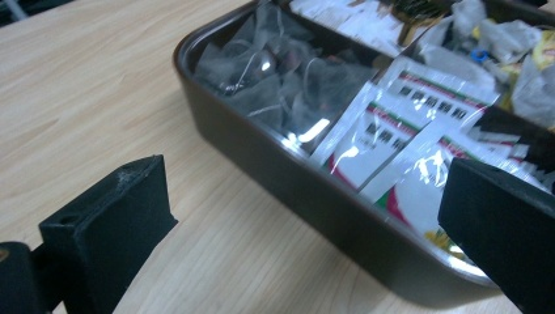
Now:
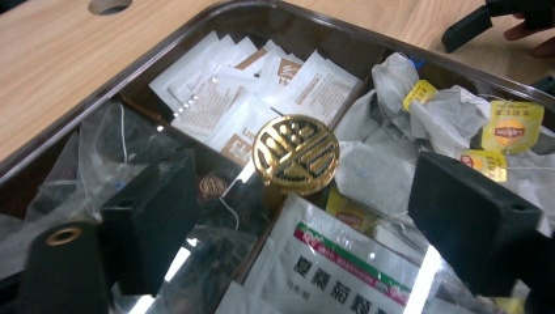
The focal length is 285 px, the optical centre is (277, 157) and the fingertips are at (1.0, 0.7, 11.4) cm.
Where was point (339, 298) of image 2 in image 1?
[431, 104]
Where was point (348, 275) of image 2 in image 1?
[436, 93]
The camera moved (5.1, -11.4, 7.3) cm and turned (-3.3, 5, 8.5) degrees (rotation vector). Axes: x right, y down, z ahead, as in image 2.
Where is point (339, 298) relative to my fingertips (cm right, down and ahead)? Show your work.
Same point in image 1: (431, 104)
Lens distortion: small
Without the rotation = (431, 104) rotated by (3.3, -5, -8.5) degrees = (392, 69)
Disparity in y = 69 - 298 = -229 px
Pixels from centre = 69 - 157 = -88 px
Depth = (focal length * move down - pixels from centre * move ahead) / disparity = (285 * (-11.4) - (-88) * 7.3) / (-229) = (-3249 - (-642.4)) / (-229) = -2606.6 / (-229) = 11.4 cm
Right of the camera = (x - centre x) * depth / focal length = (339 - 277) * 11.4 / 285 = 2.5 cm
Down from the camera = (y - centre y) * depth / focal length = (298 - 157) * 11.4 / 285 = 5.6 cm
Offset = (right, down, depth) - fingertips = (2.5, 5.6, 11.4) - (1.0, 0.7, 11.4) = (1.5, 4.9, 0.0) cm
Between the fingers? no
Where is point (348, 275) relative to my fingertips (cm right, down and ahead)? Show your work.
Same point in image 1: (436, 93)
Lens distortion: small
Without the rotation = (436, 93) rotated by (3.3, -5, -8.5) degrees = (395, 58)
Disparity in y = 58 - 275 = -217 px
Pixels from centre = 58 - 157 = -99 px
Depth = (focal length * move down - pixels from centre * move ahead) / disparity = (285 * (-11.4) - (-99) * 7.3) / (-217) = (-3249 - (-722.7)) / (-217) = -2526.3 / (-217) = 11.6 cm
Right of the camera = (x - centre x) * depth / focal length = (348 - 277) * 11.6 / 285 = 2.9 cm
Down from the camera = (y - centre y) * depth / focal length = (275 - 157) * 11.6 / 285 = 4.8 cm
Offset = (right, down, depth) - fingertips = (2.9, 4.8, 11.6) - (1.0, 0.7, 11.4) = (1.9, 4.1, 0.2) cm
Between the fingers? no
